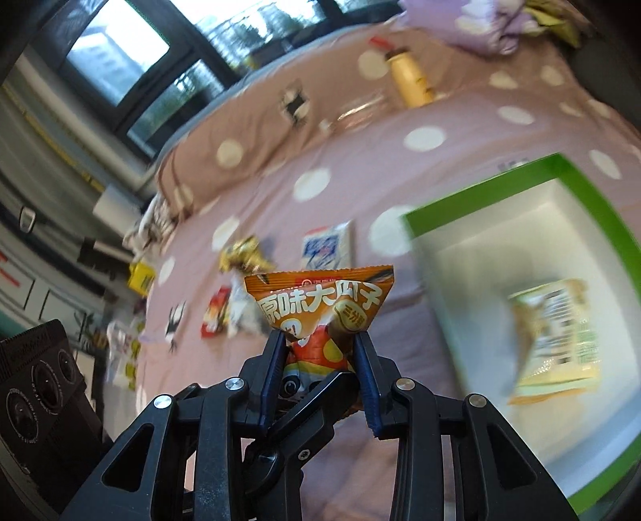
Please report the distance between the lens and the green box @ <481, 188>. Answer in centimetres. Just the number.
16.7
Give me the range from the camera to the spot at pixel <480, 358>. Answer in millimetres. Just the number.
162
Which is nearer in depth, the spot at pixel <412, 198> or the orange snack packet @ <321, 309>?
orange snack packet @ <321, 309>
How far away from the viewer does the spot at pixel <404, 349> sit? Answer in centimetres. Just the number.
20.1
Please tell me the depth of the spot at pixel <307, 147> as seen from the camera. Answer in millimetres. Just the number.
491
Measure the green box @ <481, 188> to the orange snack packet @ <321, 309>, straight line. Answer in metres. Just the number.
0.172
